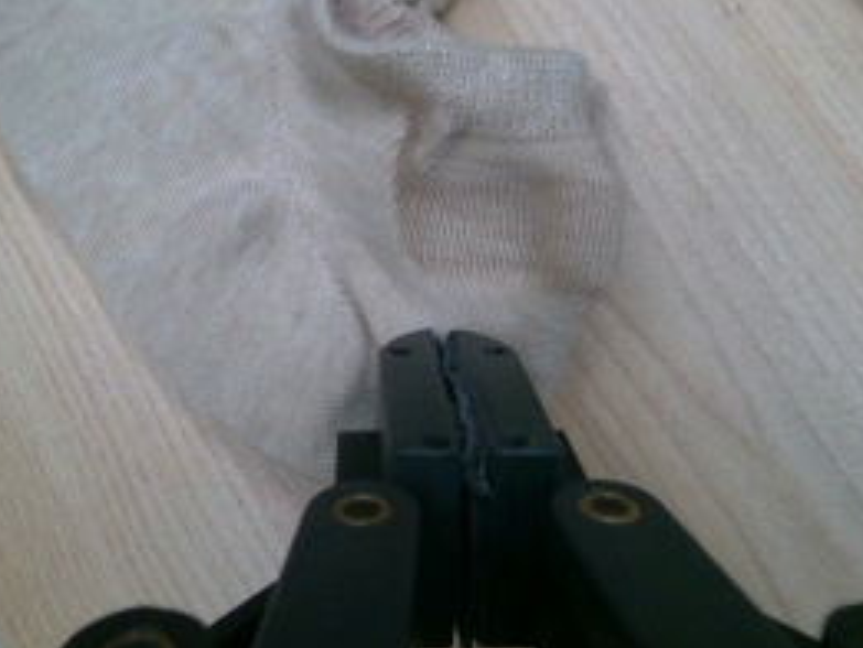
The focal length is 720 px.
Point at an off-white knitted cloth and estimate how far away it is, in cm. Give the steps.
Position in the image: (322, 176)
Endpoints: (47, 208), (619, 208)
Apparent span = 619 − 47 = 572 px
Actual span ≈ 9.7 cm
Depth = focal length × actual span ÷ apparent span = 720 × 9.7 ÷ 572 = 12.2 cm
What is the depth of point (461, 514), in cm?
6.8
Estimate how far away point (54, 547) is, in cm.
11.9
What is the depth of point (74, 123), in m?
0.129
